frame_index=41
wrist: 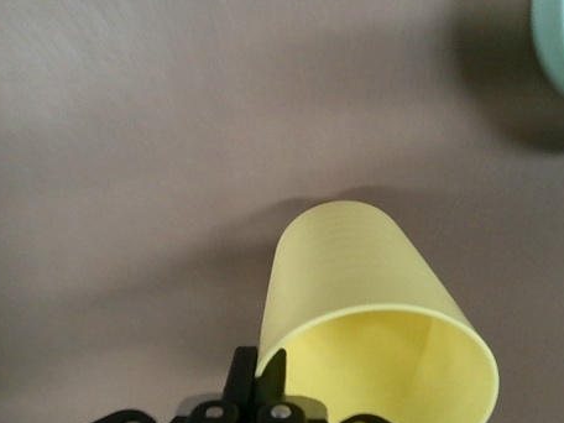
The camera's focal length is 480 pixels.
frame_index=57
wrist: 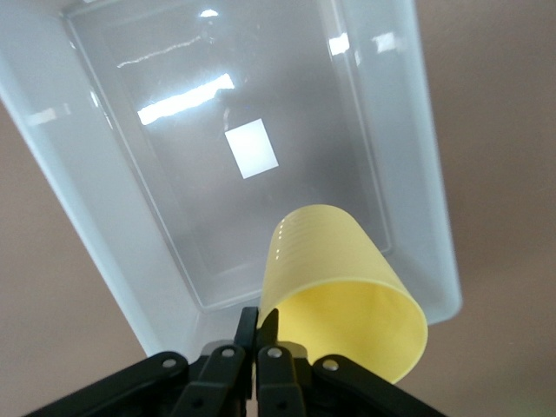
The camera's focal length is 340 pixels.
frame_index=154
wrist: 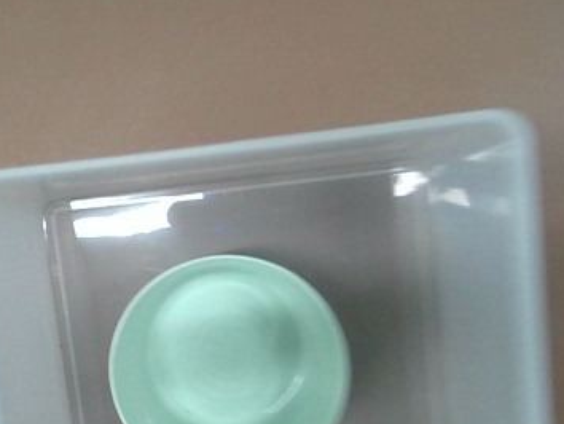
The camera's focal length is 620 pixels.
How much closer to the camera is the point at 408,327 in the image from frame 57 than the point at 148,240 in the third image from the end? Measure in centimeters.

6.6

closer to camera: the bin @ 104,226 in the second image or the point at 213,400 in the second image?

point at 213,400 in the second image

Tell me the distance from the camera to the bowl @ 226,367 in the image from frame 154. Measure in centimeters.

34.9

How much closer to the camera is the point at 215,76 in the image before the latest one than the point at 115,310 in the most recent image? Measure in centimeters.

5.9

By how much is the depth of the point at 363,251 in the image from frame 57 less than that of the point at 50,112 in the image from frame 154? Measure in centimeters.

18.2

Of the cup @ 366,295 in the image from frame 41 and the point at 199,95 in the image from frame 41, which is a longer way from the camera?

point at 199,95 in the image from frame 41

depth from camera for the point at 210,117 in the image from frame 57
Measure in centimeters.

29.5

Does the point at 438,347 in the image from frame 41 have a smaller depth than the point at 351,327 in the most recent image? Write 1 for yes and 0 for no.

1

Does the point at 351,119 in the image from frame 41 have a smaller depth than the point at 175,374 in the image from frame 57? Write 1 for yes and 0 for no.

0

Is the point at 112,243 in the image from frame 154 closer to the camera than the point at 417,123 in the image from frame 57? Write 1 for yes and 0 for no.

0

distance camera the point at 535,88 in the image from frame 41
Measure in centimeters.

20.8

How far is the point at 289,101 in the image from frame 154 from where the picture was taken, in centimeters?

35.4

